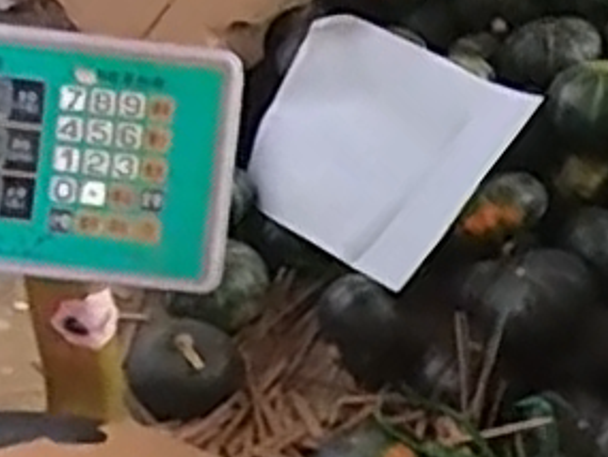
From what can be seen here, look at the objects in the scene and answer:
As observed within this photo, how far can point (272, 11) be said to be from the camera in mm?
1253

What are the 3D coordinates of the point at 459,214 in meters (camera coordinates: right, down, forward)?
(0.130, -0.012, 1.048)

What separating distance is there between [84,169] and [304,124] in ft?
1.343

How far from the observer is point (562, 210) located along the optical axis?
43.59 inches

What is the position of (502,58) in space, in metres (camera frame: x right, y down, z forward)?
(0.190, -0.163, 1.203)

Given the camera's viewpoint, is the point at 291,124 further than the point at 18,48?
Yes

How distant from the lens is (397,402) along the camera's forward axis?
1052mm

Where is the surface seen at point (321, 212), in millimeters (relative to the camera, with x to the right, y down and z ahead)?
(15, -14, 1127)

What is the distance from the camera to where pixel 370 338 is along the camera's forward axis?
3.395 feet

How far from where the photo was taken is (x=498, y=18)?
123.2cm

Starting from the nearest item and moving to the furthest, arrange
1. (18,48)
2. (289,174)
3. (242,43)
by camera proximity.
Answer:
(18,48) → (289,174) → (242,43)

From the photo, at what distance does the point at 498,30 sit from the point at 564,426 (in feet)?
1.468

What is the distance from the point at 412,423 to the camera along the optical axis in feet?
3.398

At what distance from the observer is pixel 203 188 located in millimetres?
797

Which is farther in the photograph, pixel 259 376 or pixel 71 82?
pixel 259 376

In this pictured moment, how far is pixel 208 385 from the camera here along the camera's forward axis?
3.450 ft

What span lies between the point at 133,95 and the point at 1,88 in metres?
0.080

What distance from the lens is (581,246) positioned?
1063 mm

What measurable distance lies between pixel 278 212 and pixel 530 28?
290 mm

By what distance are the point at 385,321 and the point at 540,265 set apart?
0.445 feet

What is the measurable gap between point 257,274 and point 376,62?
0.735 feet

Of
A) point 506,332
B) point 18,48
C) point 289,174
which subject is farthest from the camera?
point 289,174
